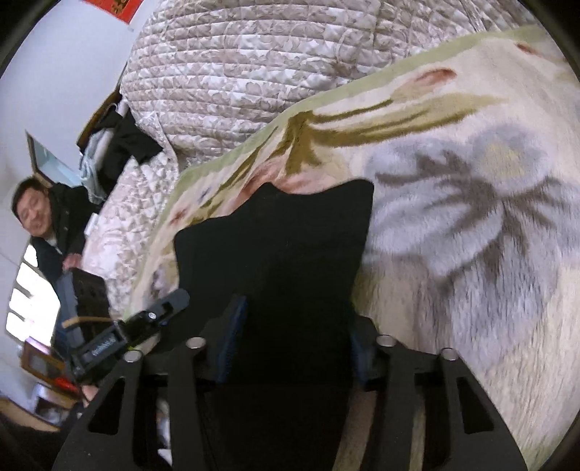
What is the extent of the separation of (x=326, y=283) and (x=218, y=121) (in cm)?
46.4

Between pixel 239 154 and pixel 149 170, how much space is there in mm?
294

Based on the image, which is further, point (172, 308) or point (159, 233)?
point (159, 233)

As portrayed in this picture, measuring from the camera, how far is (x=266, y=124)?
1.289 feet

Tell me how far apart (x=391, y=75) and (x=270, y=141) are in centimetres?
20.5

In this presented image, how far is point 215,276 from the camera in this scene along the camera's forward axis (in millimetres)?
177

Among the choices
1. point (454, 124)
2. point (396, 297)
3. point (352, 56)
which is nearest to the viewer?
point (396, 297)

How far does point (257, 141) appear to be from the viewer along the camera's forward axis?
38.3 centimetres

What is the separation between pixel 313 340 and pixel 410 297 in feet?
0.184

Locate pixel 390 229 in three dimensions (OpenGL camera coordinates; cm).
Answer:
(6.1, 0.8, -12.3)

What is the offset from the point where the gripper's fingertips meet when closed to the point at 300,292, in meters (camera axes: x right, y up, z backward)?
(0.006, 0.006, -0.003)

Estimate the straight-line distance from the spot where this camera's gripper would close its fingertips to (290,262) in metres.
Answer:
0.030

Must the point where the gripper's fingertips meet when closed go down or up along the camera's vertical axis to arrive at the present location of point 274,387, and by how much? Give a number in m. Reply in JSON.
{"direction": "down", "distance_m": 0.046}

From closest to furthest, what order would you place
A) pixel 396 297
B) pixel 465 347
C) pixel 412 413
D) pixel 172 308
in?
pixel 412 413, pixel 465 347, pixel 396 297, pixel 172 308

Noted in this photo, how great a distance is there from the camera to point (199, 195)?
0.420m

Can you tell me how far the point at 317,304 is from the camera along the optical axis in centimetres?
12.3

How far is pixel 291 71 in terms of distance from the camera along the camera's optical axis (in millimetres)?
319

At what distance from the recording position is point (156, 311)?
16.1 cm

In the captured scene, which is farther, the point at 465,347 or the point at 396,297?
the point at 396,297

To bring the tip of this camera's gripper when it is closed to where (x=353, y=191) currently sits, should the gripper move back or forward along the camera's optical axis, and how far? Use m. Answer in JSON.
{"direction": "forward", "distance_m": 0.021}

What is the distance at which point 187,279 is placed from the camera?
0.194 m

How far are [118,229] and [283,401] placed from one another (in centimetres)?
52.1

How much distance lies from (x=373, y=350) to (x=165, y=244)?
1.359 ft

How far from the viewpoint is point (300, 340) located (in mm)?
117

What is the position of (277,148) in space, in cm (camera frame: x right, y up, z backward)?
(-1.5, 12.7, -27.8)

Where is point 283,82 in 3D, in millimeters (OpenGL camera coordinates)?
(-9, 300, -340)
